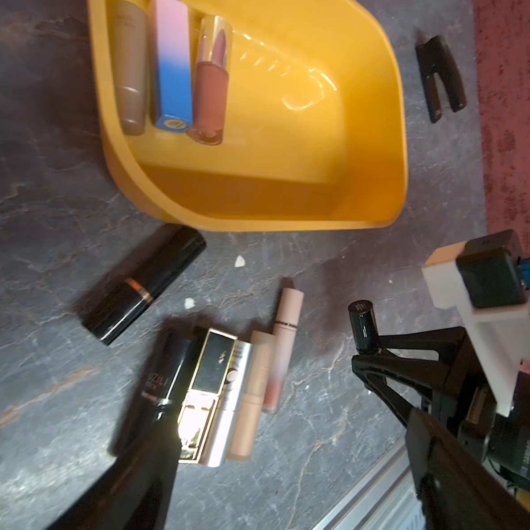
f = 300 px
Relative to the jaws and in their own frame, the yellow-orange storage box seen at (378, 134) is 82mm right, 59mm up and 250mm forward.
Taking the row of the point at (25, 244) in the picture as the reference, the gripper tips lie below it.
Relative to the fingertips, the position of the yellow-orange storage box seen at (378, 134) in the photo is higher.
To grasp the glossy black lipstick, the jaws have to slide right.
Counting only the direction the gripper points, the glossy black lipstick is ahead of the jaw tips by 129mm.
